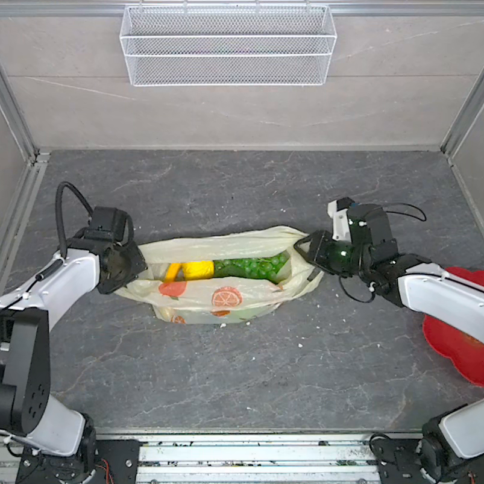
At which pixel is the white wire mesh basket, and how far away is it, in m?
(260, 50), 0.902 m
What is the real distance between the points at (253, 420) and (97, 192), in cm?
65.7
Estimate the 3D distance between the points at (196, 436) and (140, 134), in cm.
76.7
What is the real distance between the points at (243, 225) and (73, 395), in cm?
51.1
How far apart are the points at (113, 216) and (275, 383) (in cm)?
44.3
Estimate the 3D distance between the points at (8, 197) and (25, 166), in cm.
11.9
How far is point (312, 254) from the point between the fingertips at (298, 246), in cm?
10.5
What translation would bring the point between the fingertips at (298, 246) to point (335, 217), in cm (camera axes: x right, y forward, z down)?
6.0, -6.1, -6.4
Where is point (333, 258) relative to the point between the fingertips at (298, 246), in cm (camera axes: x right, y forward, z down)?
4.3, -11.2, 0.7
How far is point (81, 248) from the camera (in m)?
0.66
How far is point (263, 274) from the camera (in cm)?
95.8
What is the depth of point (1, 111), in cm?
112.0
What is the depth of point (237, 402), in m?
0.82
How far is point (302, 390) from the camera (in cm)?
83.2
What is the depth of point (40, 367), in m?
0.47
